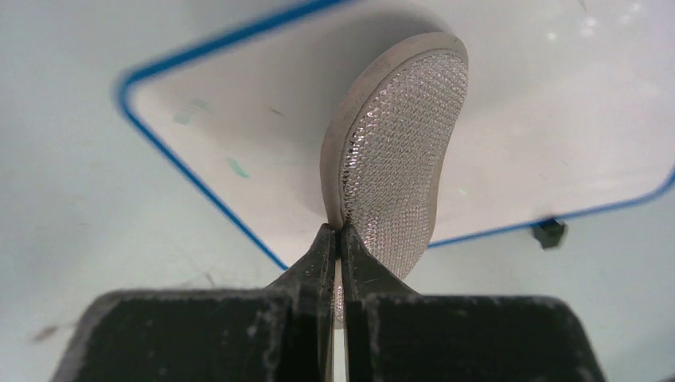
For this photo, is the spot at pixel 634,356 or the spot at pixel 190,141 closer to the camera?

The spot at pixel 190,141

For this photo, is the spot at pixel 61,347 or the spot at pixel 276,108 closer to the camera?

The spot at pixel 276,108

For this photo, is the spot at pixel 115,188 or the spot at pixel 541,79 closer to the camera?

The spot at pixel 541,79

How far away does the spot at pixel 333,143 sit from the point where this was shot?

12 centimeters

